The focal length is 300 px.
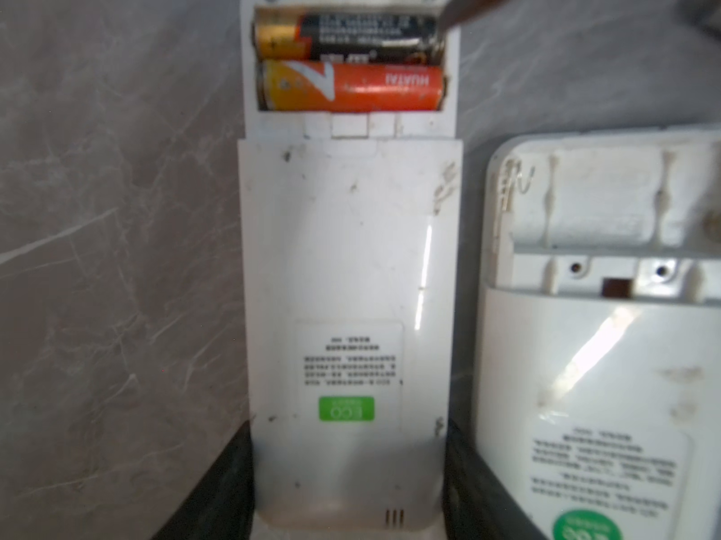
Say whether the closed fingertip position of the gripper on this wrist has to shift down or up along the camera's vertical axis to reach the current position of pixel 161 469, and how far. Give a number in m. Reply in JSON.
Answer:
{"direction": "down", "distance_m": 0.038}

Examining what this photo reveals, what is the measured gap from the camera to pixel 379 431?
8.4 centimetres

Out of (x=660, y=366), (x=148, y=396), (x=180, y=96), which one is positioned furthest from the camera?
(x=148, y=396)

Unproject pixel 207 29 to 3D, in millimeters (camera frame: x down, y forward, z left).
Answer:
(-75, 98, 51)

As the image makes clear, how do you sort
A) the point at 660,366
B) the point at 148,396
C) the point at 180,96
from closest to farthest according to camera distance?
the point at 660,366 → the point at 180,96 → the point at 148,396

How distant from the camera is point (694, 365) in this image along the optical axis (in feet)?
0.217

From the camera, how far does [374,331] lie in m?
0.081

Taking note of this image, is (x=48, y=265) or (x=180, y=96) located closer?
(x=180, y=96)

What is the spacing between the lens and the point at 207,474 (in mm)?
68

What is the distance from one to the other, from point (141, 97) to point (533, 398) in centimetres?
15.5

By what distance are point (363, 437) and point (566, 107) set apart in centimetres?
9.7

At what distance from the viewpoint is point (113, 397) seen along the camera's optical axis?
0.141m

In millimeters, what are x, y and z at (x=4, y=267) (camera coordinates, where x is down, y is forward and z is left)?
(-1, 145, 179)

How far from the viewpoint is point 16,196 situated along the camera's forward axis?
0.135 m

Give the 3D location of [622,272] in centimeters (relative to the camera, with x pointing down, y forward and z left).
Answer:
(0.0, 6.9, -5.8)

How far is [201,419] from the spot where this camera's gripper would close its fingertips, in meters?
0.073

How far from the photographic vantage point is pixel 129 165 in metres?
0.115

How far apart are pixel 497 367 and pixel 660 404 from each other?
32 mm

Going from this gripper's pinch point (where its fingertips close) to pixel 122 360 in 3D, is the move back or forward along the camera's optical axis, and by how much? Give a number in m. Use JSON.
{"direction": "forward", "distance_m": 0.040}

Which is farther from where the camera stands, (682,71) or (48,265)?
(48,265)

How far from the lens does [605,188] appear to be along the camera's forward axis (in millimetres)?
72

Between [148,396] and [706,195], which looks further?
[148,396]

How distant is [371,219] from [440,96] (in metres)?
0.033

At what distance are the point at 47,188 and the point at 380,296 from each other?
157 mm

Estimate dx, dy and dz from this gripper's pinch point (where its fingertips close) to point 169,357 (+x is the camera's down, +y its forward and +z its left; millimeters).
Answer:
(-14, 32, 77)

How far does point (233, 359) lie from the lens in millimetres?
119

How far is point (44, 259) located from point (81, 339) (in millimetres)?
39
